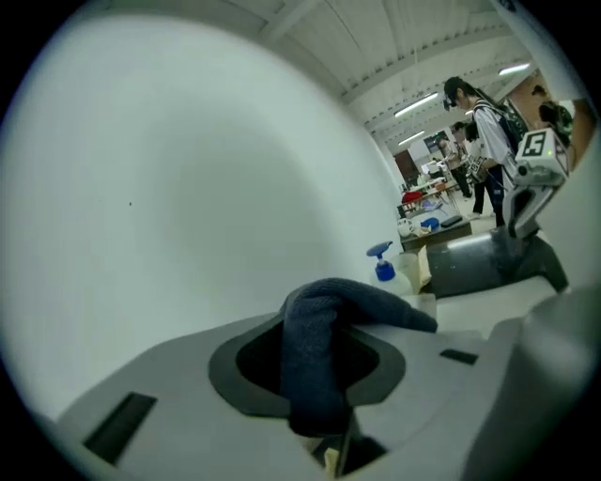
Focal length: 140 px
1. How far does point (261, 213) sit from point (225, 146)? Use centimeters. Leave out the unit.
10.9
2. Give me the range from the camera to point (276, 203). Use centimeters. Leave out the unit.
19.4
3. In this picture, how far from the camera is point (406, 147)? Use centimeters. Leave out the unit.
319.2
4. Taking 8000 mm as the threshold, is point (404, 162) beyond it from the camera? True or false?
false
